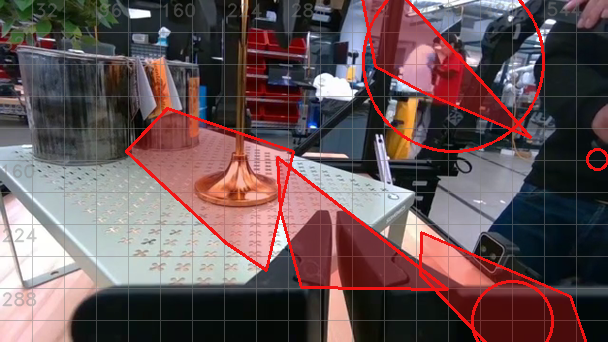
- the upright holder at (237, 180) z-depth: 231mm.
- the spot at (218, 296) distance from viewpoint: 35mm.
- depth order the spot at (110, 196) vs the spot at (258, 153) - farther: The spot at (258, 153).
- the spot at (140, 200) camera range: 212mm.
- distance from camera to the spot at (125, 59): 289mm.
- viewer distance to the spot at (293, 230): 195mm.
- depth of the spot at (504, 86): 4918mm.
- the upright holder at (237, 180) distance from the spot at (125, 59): 175mm.
